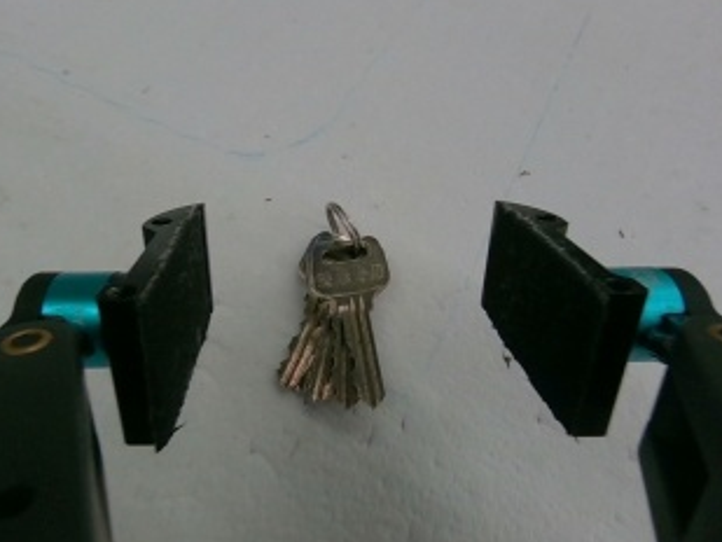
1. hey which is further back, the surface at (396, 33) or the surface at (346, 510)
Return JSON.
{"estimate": "surface at (396, 33)"}
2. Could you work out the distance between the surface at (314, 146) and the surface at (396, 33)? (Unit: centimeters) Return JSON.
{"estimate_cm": 7.1}
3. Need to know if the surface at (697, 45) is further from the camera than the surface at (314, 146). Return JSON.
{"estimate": true}
